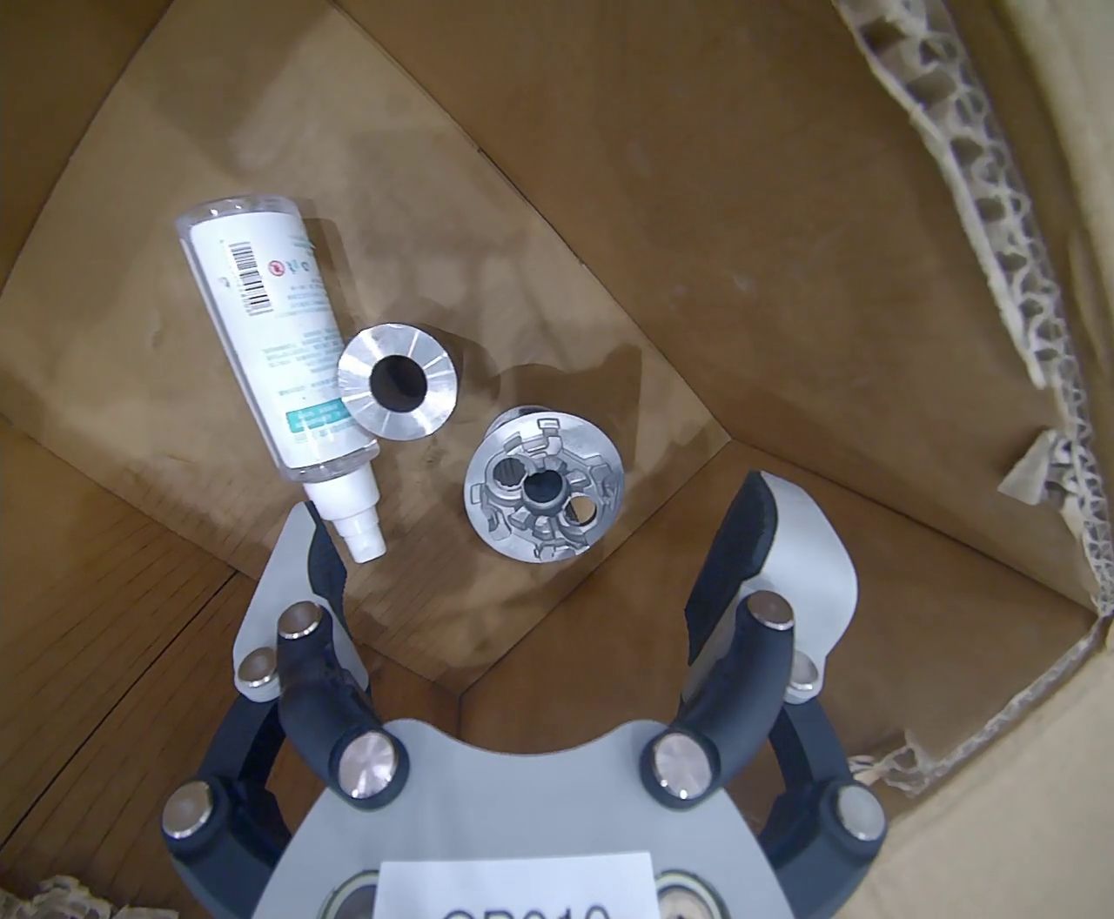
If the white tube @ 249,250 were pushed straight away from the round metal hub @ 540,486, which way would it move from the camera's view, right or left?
left
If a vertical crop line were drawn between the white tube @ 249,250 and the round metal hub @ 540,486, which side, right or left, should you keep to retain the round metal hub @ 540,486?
right
